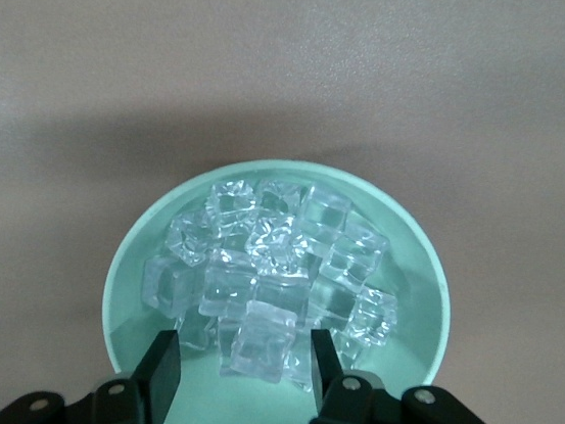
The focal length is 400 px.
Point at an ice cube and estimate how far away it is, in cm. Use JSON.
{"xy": [173, 284], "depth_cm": 17.2}
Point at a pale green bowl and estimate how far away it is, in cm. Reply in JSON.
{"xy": [217, 412], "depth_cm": 18.1}
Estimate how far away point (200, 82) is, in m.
0.179
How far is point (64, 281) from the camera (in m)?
0.207
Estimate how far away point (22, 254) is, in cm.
20.3
